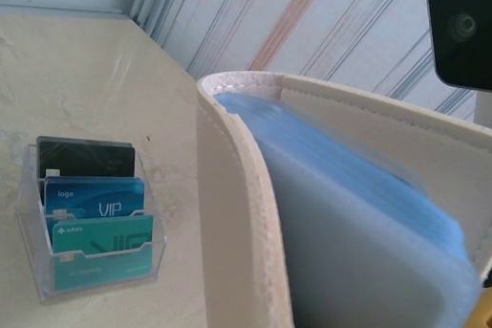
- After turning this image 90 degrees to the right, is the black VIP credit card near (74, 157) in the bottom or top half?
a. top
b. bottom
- a.
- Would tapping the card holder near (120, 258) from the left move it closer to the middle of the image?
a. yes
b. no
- a.
